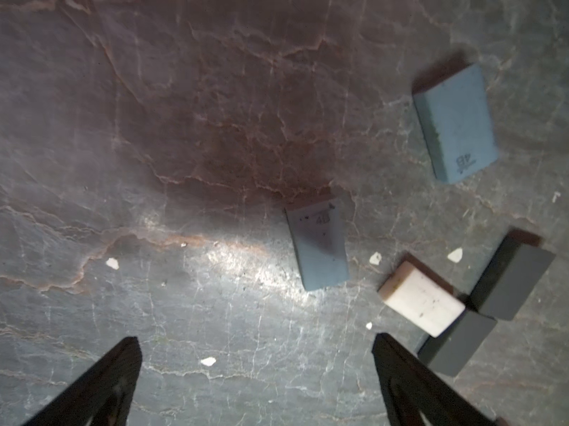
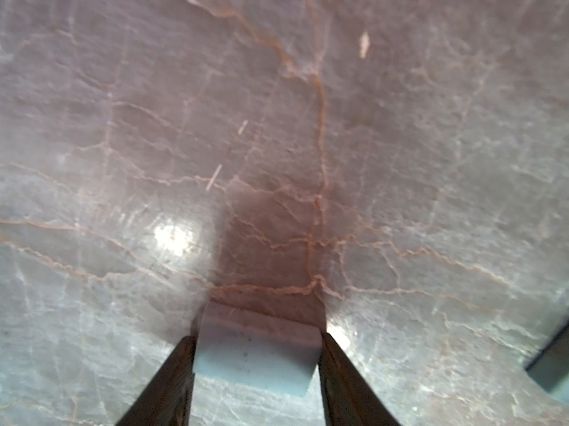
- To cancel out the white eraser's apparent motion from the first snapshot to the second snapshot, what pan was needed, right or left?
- Left
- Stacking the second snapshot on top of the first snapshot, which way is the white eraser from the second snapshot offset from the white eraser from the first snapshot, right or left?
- Left
